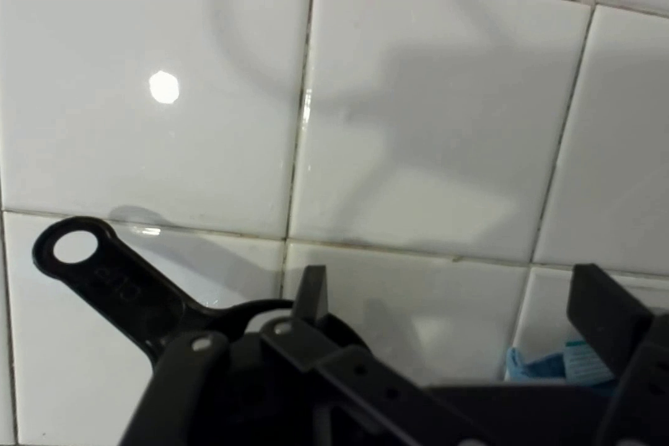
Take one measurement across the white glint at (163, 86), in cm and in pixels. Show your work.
Actual size ≈ 1.1 cm
Edges: (163, 71), (163, 103)
Apparent size = 103 - 71 = 32 px
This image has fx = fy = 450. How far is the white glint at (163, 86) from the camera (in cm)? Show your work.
Depth = focal length · actual size / apparent size = 450 · 1.1 / 32 = 15.5 cm
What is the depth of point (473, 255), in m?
0.202
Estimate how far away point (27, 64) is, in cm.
16.5
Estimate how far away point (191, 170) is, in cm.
18.0
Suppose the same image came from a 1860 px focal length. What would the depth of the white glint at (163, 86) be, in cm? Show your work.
Depth = focal length · actual size / apparent size = 1860 · 1.1 / 32 = 63.9 cm
